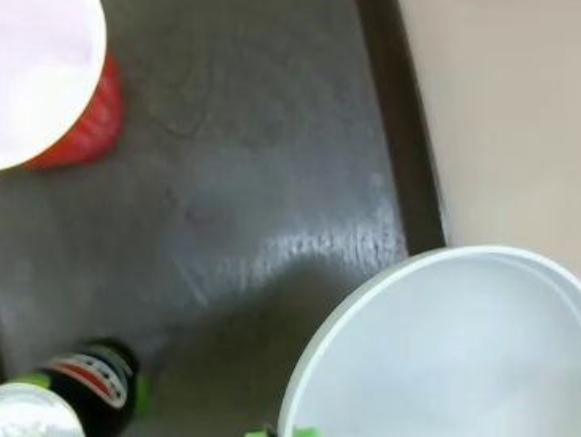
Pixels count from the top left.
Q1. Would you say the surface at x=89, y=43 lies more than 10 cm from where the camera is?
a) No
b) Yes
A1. b

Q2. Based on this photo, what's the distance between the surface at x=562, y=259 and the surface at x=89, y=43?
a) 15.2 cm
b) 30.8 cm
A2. b

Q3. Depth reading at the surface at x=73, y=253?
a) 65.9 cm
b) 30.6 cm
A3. b

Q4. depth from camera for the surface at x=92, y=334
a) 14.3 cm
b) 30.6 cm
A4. b

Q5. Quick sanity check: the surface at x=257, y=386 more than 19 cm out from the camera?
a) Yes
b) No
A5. a

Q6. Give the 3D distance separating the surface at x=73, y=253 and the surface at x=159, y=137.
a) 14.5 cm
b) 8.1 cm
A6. b

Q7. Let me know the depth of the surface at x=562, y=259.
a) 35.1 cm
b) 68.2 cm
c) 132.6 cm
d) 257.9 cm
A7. a

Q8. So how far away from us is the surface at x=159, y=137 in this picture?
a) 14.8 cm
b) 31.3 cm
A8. b

